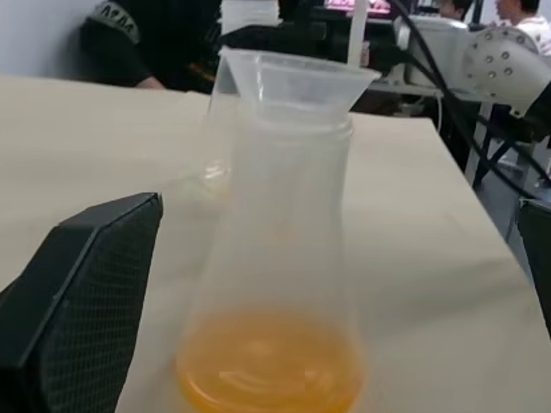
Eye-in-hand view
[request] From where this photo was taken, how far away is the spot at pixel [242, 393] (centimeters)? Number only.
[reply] 23.2
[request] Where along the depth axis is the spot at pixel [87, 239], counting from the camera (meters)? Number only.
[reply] 0.073
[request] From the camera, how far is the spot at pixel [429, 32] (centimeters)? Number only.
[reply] 38.1
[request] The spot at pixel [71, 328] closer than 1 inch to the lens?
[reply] no
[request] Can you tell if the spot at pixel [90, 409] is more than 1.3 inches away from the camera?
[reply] yes
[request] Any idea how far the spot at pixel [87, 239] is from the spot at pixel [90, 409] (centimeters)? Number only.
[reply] 2.2
